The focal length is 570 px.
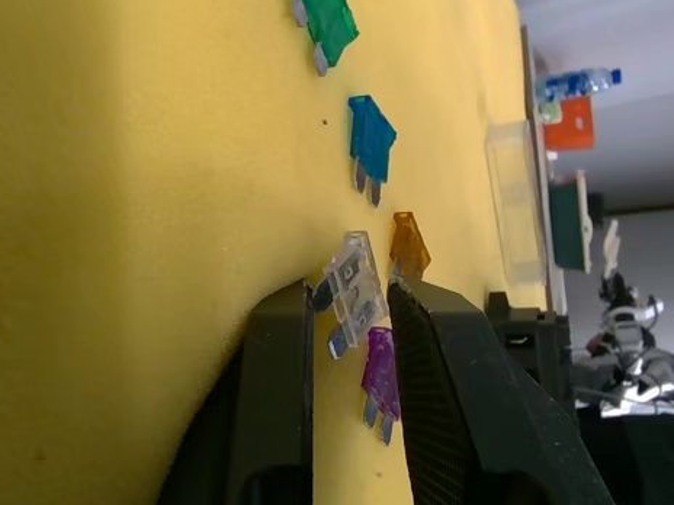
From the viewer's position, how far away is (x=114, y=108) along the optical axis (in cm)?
6.3

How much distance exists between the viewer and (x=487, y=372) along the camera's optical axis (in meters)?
0.07

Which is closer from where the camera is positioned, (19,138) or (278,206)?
(19,138)

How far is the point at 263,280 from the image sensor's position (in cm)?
8.8

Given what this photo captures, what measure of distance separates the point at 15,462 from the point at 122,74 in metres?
0.04

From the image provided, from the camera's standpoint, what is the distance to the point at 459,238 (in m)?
0.23

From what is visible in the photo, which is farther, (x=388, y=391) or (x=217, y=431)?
(x=388, y=391)

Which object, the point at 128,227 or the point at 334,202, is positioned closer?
the point at 128,227

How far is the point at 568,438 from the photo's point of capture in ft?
0.21

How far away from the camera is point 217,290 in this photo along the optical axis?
0.251 feet

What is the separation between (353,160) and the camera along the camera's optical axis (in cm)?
13.1

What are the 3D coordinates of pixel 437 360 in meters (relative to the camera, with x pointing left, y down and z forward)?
(-0.012, 0.014, 0.073)

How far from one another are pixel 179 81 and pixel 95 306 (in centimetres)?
3.3

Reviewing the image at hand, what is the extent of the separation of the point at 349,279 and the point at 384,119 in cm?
4.9

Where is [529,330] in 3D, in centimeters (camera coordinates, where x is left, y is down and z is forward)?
(-7.6, 3.1, 23.4)

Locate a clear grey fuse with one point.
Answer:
[352, 295]

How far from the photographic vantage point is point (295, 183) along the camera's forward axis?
10.3cm
